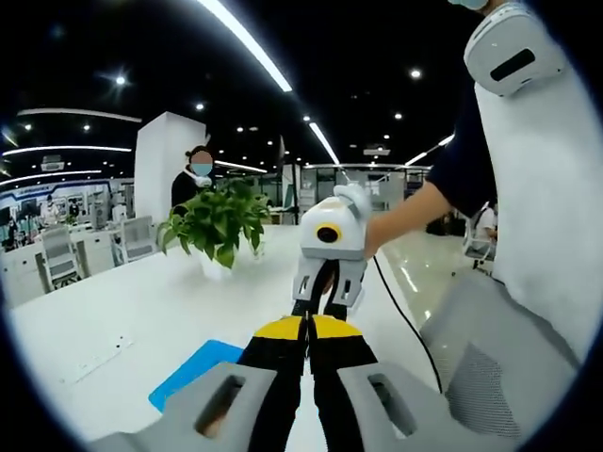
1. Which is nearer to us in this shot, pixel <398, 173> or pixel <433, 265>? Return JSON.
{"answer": "pixel <433, 265>"}
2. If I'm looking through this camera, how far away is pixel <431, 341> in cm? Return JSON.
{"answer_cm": 29.5}
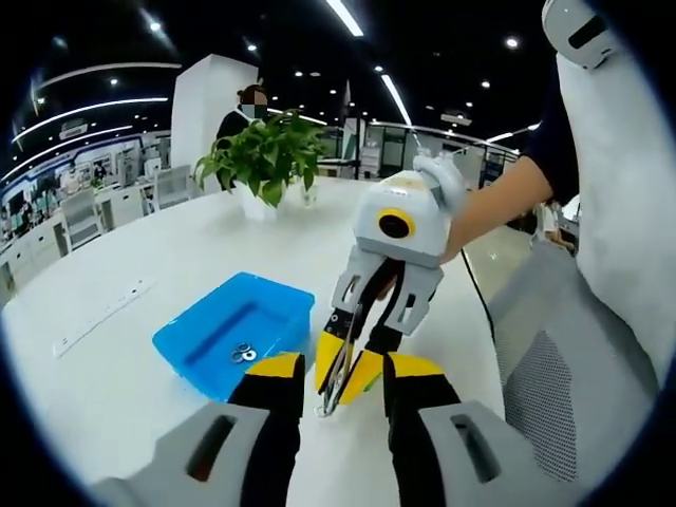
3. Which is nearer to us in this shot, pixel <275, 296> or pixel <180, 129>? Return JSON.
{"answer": "pixel <275, 296>"}
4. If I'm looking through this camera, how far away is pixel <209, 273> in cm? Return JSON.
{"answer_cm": 36.8}
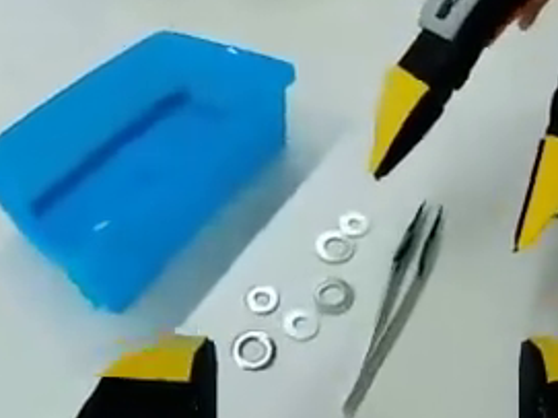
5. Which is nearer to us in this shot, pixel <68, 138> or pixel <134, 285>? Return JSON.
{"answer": "pixel <134, 285>"}
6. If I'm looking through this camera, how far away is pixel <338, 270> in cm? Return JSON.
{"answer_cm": 20.8}
